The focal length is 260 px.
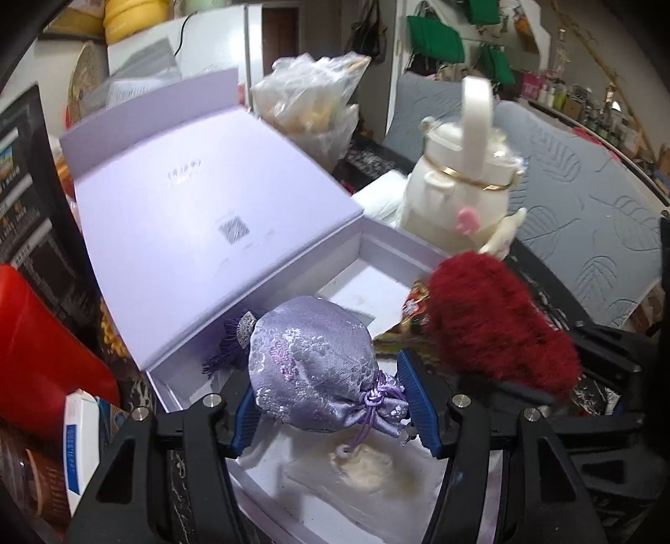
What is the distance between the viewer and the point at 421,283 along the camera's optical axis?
0.704 ft

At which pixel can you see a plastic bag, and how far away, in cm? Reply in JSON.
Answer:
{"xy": [309, 105], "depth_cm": 27.7}

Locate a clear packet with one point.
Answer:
(369,464)

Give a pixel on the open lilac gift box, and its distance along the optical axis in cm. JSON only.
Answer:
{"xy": [377, 247], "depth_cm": 24.2}

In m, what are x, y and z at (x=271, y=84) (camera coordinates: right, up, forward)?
(-0.079, 0.251, 0.247)

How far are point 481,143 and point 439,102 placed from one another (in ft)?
2.308

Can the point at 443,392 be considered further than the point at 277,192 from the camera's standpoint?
No

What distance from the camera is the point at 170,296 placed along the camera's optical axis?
0.473ft

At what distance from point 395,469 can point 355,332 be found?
0.111 metres

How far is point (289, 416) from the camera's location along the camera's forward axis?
82 millimetres

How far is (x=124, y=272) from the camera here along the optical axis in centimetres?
13.7

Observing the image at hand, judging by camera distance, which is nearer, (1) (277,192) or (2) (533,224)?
(1) (277,192)

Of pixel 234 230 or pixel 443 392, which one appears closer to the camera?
pixel 443 392

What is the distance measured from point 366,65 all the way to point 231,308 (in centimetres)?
38.6

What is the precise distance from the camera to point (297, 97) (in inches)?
9.98

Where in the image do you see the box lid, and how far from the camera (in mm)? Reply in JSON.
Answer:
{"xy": [197, 218], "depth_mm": 172}

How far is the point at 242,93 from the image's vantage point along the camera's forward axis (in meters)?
0.258

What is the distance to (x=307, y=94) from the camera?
0.259 m

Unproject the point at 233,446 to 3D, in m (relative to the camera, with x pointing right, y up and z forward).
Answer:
(-0.029, -0.048, 0.061)

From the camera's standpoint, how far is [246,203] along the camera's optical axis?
0.192m

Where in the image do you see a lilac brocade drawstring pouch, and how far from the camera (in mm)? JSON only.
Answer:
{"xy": [314, 368], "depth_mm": 89}

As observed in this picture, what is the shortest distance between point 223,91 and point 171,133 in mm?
83
